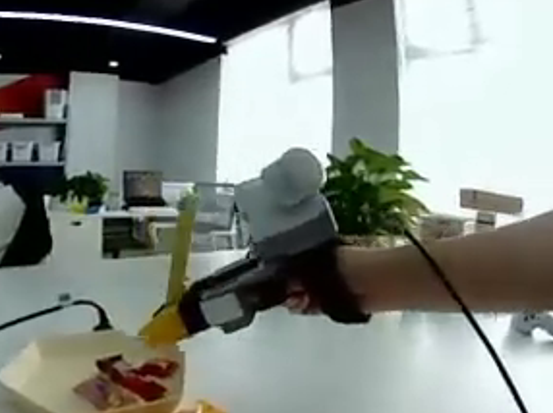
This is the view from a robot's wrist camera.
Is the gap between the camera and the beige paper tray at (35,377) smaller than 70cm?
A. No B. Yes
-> B. Yes
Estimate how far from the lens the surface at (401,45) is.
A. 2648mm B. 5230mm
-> A. 2648mm
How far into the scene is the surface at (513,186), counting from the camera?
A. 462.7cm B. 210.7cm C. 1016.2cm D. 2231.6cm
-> B. 210.7cm
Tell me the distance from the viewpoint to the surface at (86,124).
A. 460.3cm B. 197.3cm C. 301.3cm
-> A. 460.3cm
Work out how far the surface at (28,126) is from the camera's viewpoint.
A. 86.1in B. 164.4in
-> B. 164.4in
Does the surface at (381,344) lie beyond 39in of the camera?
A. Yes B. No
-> B. No
